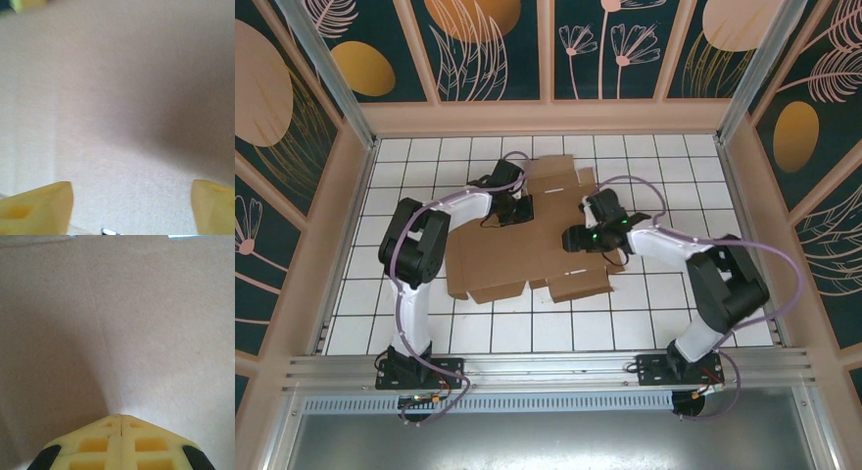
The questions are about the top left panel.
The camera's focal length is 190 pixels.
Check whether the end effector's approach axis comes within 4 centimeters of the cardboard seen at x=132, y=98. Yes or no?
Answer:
yes
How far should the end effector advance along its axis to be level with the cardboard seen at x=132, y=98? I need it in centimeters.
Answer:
6.6 centimeters
